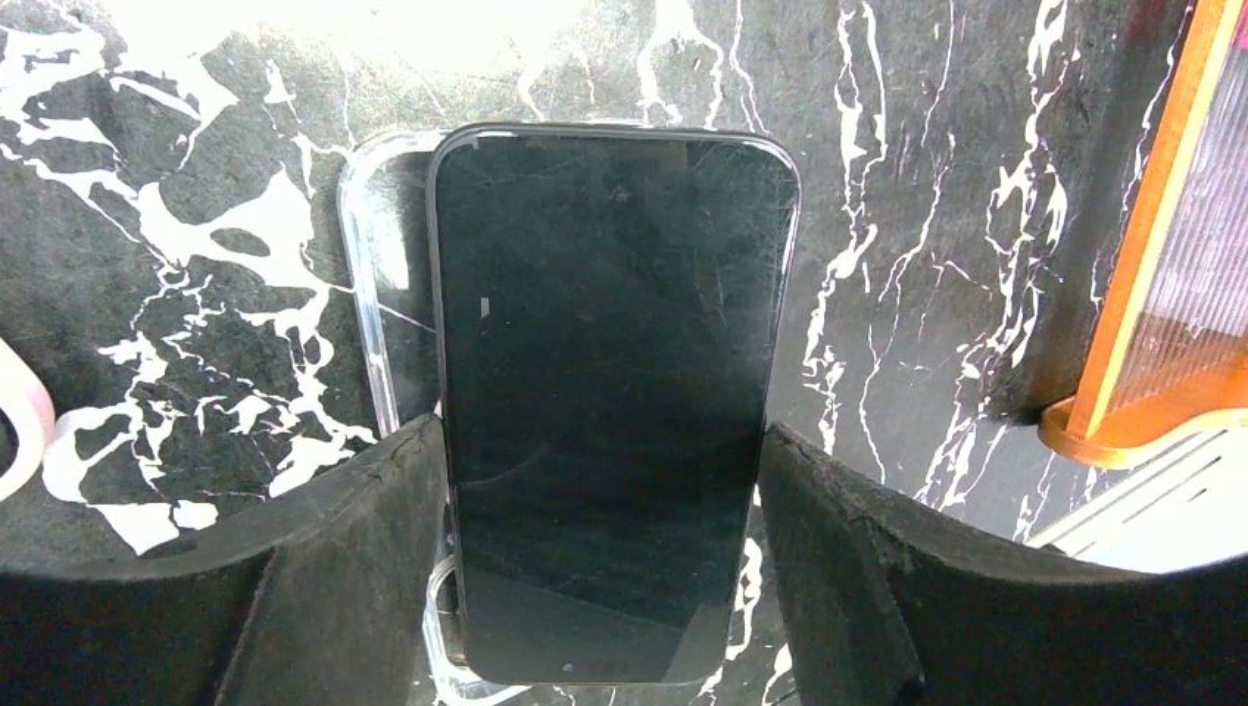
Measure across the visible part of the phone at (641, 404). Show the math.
True size ≈ 7.0 cm
Opposite edges: (443, 404), (764, 404)
Size in pixels = 764 - 443 = 321 px
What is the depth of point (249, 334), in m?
0.12
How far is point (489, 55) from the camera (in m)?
0.13
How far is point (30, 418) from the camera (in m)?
0.10
